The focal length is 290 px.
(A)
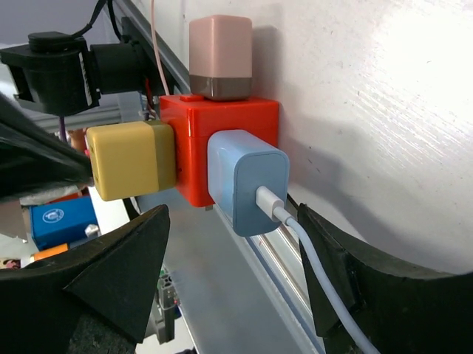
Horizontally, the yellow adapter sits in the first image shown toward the left.
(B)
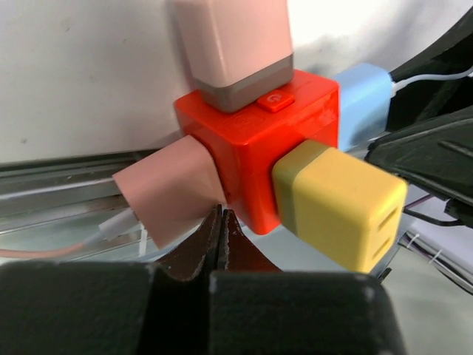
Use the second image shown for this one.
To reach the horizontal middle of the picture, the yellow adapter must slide left.
